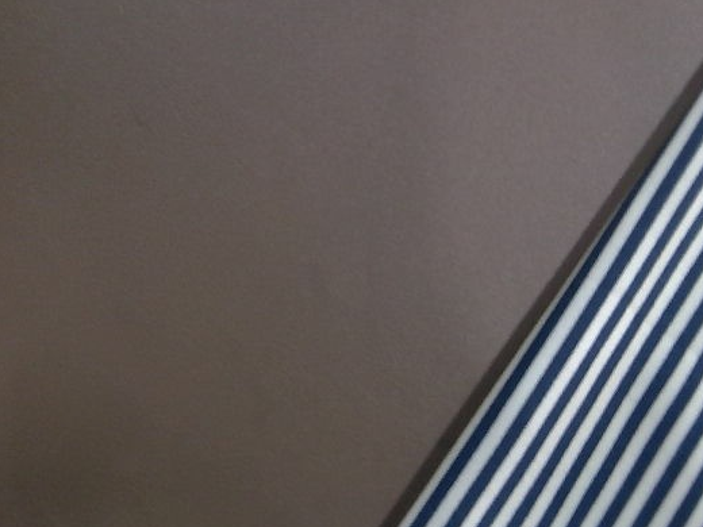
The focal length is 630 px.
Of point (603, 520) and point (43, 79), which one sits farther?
point (43, 79)

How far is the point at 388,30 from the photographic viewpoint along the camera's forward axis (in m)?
0.161

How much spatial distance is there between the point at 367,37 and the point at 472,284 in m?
0.068

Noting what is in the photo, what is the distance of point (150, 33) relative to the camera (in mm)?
163

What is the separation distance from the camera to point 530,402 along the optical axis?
147mm

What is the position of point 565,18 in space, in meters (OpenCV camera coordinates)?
(0.054, -0.062, 0.160)

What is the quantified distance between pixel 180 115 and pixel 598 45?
0.107 m

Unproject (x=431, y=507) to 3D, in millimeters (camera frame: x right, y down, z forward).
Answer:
(19, 57, 146)

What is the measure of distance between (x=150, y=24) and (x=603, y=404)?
0.146 metres

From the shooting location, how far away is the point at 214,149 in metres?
0.159

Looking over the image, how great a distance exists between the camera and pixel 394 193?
0.511ft

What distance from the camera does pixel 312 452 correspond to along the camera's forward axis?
150 millimetres

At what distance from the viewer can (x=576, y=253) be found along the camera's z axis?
15.2cm

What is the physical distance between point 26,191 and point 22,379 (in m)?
0.047

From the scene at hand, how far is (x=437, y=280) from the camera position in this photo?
0.153m

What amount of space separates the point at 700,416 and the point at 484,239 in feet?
0.213

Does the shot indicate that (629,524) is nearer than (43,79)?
Yes

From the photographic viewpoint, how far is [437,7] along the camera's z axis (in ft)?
0.528

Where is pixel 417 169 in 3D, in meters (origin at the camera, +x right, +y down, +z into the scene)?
(0.016, -0.023, 0.156)

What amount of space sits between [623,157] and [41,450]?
0.522ft
